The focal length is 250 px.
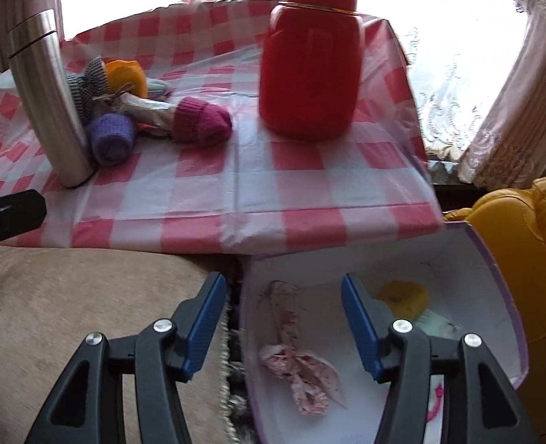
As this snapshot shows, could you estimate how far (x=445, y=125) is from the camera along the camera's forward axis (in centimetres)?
86.1

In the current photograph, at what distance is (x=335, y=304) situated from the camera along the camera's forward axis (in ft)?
1.044

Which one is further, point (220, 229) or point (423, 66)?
point (423, 66)

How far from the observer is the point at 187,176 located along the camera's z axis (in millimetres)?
258

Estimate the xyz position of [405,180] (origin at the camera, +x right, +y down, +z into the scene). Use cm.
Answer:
(15.8, -4.9, 26.9)

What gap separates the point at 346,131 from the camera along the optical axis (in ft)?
1.036

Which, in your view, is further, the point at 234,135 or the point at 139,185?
the point at 234,135

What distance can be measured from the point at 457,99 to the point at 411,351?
114.3 cm

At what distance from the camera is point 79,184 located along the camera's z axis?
0.816 feet

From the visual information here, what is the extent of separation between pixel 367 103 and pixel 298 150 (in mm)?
173

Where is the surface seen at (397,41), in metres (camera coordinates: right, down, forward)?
(0.197, -0.287, 0.288)

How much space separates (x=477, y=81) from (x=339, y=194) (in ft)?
3.291

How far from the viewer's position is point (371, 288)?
12.99 inches

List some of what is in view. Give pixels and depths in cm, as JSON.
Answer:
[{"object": "checkered table", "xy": [280, 188], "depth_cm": 25.1}, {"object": "pink roll", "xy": [203, 120], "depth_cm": 27.2}, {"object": "box", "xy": [481, 245], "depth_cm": 25.1}]

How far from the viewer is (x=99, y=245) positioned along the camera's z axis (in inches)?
7.89

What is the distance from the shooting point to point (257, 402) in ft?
0.529

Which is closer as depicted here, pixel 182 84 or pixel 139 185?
pixel 139 185

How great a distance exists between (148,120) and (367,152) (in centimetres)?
28.5
